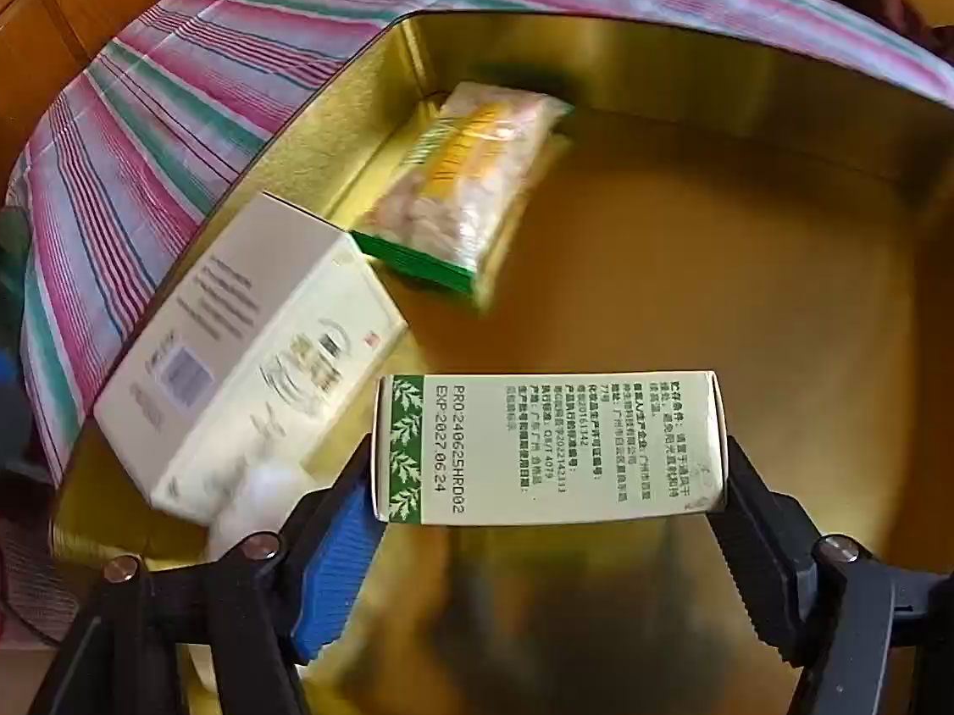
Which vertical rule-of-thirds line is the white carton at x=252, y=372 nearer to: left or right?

left

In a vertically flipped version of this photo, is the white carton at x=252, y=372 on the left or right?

left

